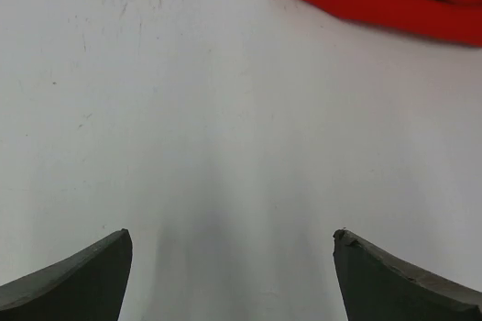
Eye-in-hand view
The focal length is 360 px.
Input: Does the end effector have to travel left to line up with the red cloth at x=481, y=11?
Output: No.
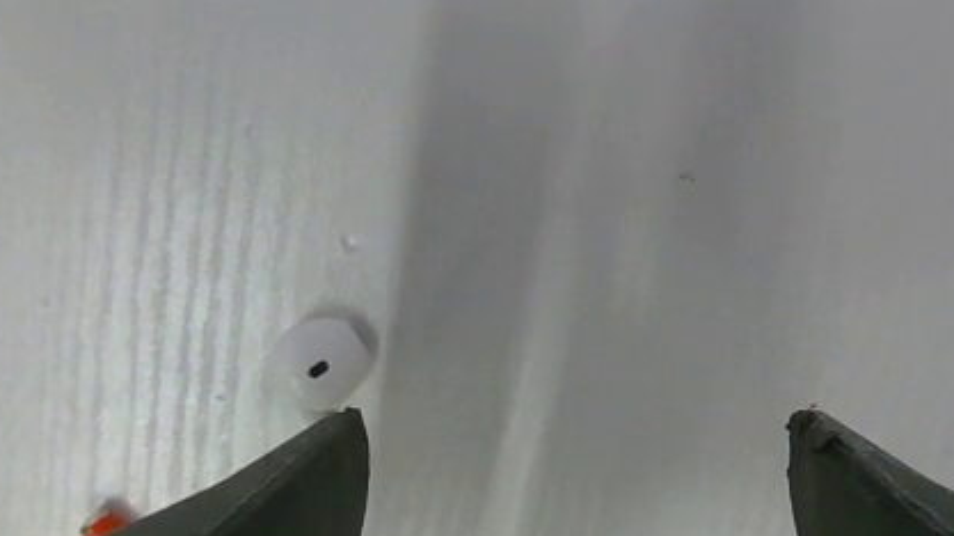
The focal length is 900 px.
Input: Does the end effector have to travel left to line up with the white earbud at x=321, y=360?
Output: Yes.
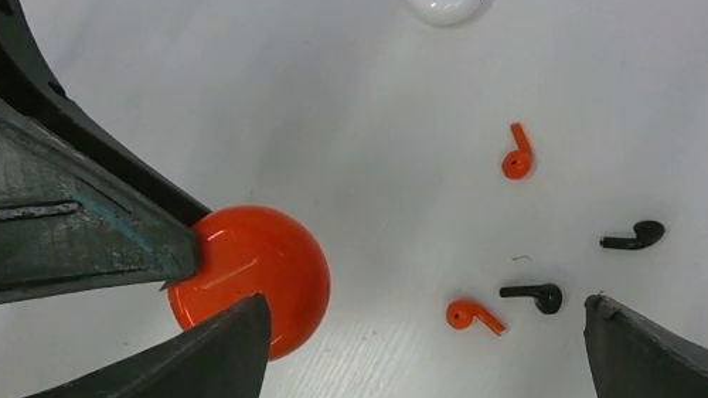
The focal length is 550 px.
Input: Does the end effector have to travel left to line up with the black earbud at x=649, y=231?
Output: No.
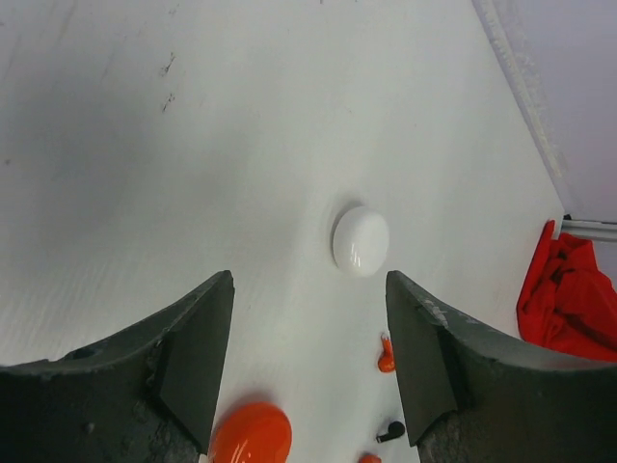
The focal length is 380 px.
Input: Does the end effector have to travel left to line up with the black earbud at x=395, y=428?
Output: No.
